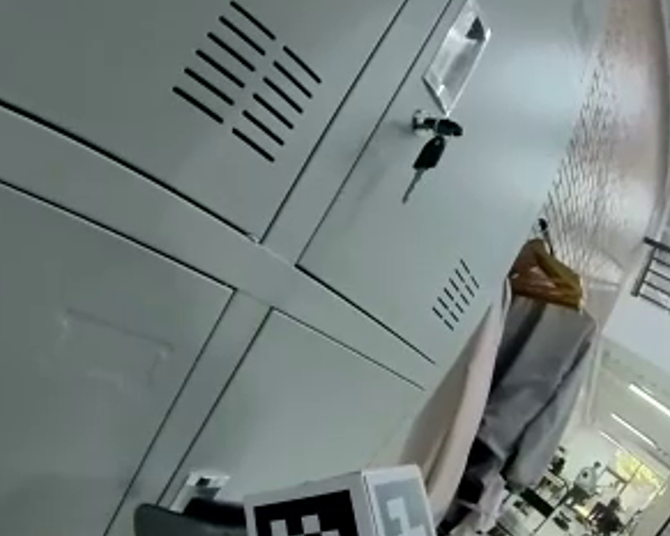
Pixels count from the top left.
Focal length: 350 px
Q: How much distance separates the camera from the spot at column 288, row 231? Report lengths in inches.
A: 8.7 in
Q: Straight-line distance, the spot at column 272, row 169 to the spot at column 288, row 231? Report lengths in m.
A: 0.039 m
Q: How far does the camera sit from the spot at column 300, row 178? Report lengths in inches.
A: 8.5 in
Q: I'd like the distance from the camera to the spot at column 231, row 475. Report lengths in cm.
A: 24.7 cm
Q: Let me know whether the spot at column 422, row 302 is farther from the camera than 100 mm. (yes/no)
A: yes
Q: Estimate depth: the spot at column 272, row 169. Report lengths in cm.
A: 20.2 cm
